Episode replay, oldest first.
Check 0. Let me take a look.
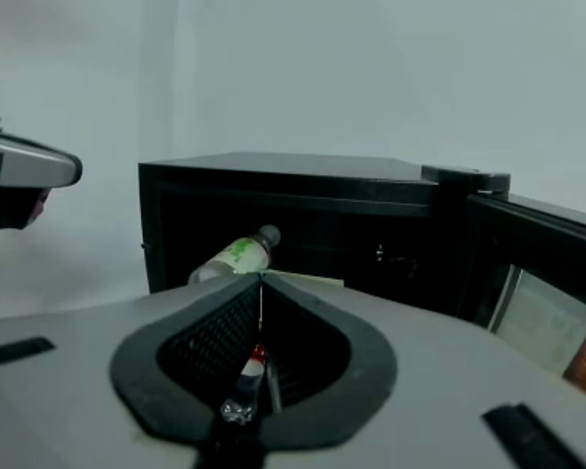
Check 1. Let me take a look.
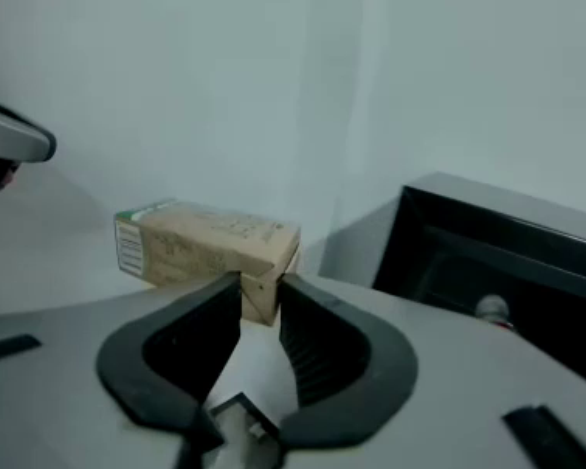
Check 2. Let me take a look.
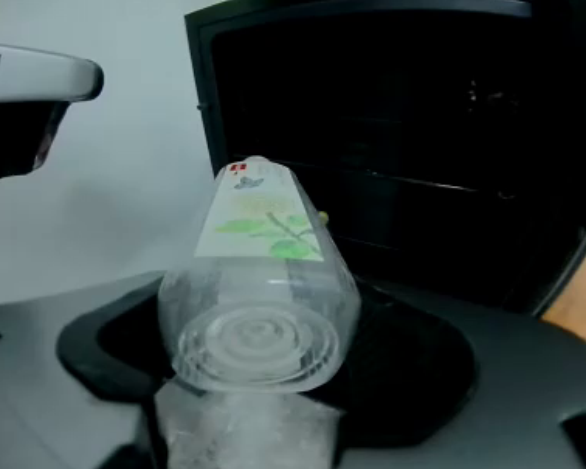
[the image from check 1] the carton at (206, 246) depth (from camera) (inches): 5
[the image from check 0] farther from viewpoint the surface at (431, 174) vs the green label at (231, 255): green label at (231, 255)
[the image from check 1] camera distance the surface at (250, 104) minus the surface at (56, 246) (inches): 6
